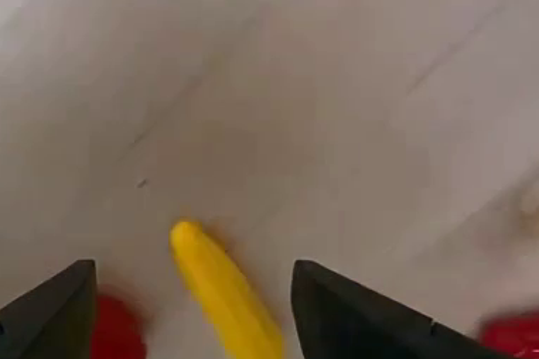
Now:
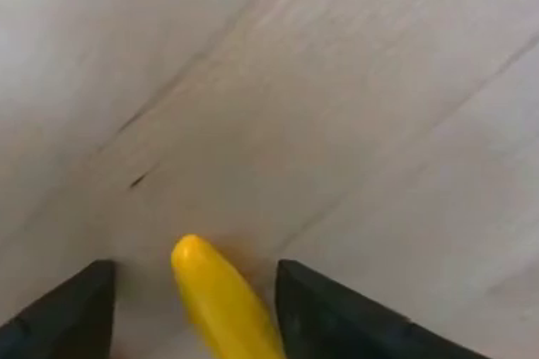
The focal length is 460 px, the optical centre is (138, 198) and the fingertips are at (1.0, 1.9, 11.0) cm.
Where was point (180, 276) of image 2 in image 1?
[177, 253]
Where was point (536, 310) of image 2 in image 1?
[453, 270]
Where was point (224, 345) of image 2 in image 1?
[213, 306]
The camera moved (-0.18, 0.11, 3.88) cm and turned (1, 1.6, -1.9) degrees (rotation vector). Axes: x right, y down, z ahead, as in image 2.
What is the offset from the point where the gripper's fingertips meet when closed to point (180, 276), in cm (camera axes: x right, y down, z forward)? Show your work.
Match in image 1: (177, 253)
Lens distortion: small
Without the rotation = (177, 253) rotated by (-1, -1.6, 1.9) degrees = (162, 262)
Parallax in x = 162 - 180 = -18 px
Pixels from centre = 162 - 138 = 24 px
Depth = (focal length · move right - pixels from centre · move ahead) / parallax = (460 · (-0.18) - 24 · 3.88) / (-18) = (-82.8 - 93.12) / (-18) = -175.92 / (-18) = 9.8 cm
Right of the camera = (x - centre x) · depth / focal length = (180 - 138) · 9.8 / 460 = 0.9 cm
Down from the camera = (y - centre y) · depth / focal length = (276 - 198) · 9.8 / 460 = 1.7 cm
Offset = (right, down, depth) - fingertips = (0.9, 1.7, 9.8) - (1.0, 1.9, 11.0) = (-0.1, -0.2, -1.2) cm
Would closing now pinch that exact spot? yes
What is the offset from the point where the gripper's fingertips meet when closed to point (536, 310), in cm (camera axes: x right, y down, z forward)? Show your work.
Match in image 1: (453, 270)
Lens distortion: small
Without the rotation = (453, 270) rotated by (-1, -1.6, 1.9) degrees = (433, 287)
Parallax in x = 433 - 536 = -103 px
Pixels from centre = 433 - 138 = 295 px
Depth = (focal length · move right - pixels from centre · move ahead) / parallax = (460 · (-0.18) - 295 · 3.88) / (-103) = (-82.8 - 1144.6) / (-103) = -1227.4 / (-103) = 11.9 cm
Right of the camera ≈ 10.5 cm
Down from the camera ≈ 2.9 cm
Offset = (right, down, depth) - fingertips = (10.5, 2.9, 11.9) - (1.0, 1.9, 11.0) = (9.5, 1.0, 0.9) cm
Would closing now pinch that exact spot? no
